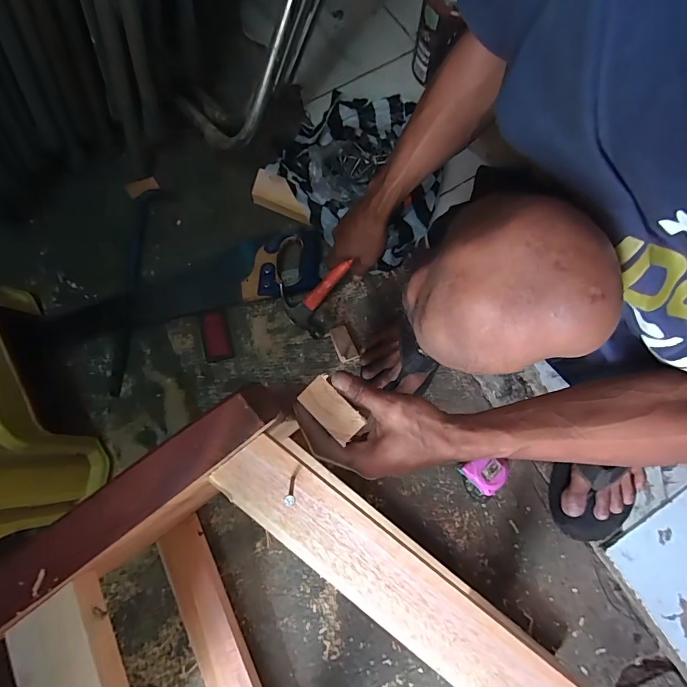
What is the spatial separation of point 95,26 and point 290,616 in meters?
0.862

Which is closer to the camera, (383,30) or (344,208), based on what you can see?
(344,208)

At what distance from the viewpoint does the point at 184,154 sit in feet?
2.410

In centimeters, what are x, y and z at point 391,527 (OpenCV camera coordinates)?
(6.8, 25.9, 57.6)

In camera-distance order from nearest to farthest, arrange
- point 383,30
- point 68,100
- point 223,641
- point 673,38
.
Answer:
point 673,38 → point 223,641 → point 68,100 → point 383,30

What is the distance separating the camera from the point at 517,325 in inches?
8.83

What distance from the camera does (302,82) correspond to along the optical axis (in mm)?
785

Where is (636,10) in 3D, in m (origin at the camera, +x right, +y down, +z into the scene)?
(0.126, -0.143, 0.176)

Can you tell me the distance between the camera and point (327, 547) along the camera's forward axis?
1.014 feet

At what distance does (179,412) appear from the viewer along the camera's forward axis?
634 millimetres

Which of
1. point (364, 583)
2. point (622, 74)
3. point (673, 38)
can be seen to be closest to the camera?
point (673, 38)

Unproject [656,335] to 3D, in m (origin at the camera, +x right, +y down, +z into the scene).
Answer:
(0.231, -0.006, 0.303)

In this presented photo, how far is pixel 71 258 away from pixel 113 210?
0.356 feet

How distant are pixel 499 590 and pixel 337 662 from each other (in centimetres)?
24.3

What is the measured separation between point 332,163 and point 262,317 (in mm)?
295

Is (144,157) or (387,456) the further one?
(144,157)

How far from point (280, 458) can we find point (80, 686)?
210mm

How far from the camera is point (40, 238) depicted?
0.677 meters

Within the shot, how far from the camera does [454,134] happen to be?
454 millimetres

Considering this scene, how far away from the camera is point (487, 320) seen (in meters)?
0.229

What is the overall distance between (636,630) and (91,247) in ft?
3.371

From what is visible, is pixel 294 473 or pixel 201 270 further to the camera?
pixel 201 270

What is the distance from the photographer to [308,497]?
1.041 feet
